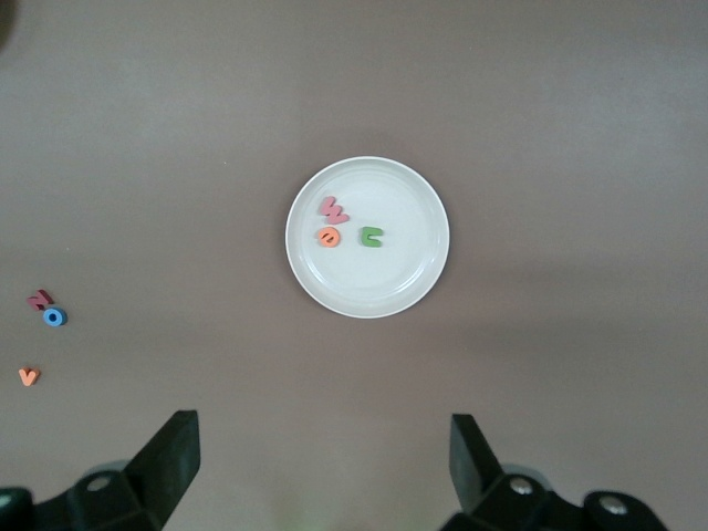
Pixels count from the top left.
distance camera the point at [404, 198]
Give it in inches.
About 20.6 in from the camera.
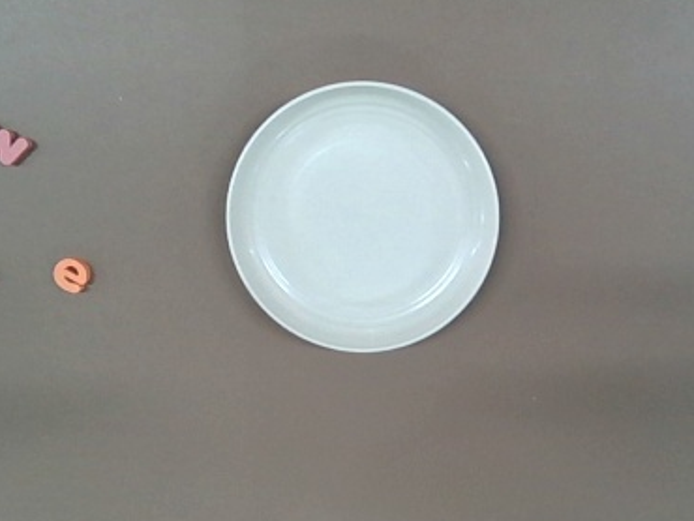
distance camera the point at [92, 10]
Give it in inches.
About 20.9 in from the camera.
